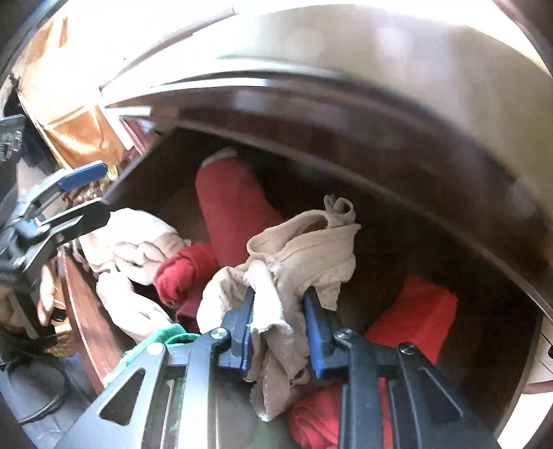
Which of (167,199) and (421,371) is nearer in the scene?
(421,371)

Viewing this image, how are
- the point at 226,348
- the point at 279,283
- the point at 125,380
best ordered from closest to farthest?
the point at 125,380
the point at 226,348
the point at 279,283

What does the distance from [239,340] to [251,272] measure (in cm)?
4.2

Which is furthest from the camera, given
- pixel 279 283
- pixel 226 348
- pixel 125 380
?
pixel 279 283

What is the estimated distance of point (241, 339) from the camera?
7.6 cm

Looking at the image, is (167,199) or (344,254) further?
(167,199)

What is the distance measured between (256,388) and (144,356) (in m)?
0.061

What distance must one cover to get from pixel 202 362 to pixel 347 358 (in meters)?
0.052

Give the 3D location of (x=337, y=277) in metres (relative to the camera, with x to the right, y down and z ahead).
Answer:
(0.032, 0.022, 0.113)

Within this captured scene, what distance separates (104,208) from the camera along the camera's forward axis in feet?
0.519

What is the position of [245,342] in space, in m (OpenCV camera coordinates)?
(-0.014, 0.042, 0.076)

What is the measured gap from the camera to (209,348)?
68 millimetres

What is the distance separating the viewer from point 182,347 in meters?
0.072

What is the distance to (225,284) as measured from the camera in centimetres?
11.5

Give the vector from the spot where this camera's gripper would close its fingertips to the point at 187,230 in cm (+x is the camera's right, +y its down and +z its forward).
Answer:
(-9.8, -4.4, 8.1)

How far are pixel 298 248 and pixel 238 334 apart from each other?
0.183 feet

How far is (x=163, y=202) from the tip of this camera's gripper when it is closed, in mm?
184

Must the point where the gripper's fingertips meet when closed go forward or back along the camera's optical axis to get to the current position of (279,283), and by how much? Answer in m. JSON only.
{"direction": "back", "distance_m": 0.027}

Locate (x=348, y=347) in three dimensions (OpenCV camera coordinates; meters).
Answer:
(0.026, 0.042, 0.069)

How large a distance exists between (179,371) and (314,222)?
0.108 metres

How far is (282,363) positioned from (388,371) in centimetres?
5.2

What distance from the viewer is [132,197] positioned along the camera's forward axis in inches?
7.16

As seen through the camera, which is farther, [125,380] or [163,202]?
[163,202]

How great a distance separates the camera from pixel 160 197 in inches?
8.46

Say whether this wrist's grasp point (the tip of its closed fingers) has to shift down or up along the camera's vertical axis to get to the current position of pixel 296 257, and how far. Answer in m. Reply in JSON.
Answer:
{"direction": "up", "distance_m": 0.026}

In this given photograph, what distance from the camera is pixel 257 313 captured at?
0.291 feet

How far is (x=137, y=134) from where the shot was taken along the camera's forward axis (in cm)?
47.4
